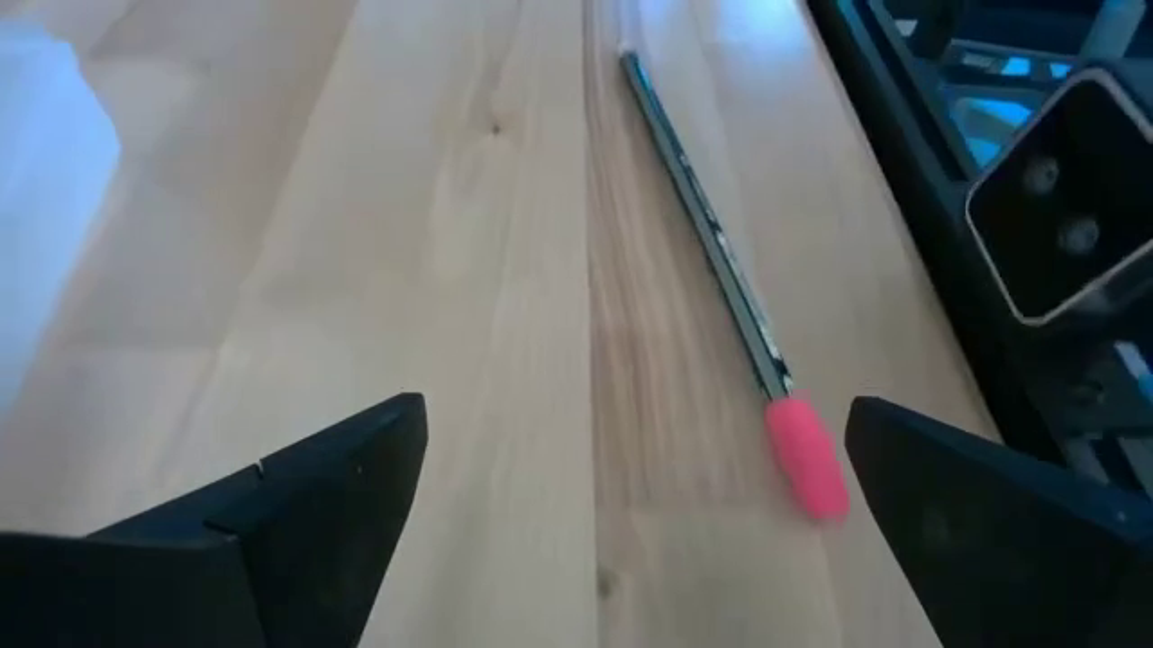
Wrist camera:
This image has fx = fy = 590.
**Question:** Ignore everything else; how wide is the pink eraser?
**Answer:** 1.1 centimeters

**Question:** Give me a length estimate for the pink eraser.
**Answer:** 2.6 centimeters

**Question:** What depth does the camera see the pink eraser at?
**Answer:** 12.5 centimeters

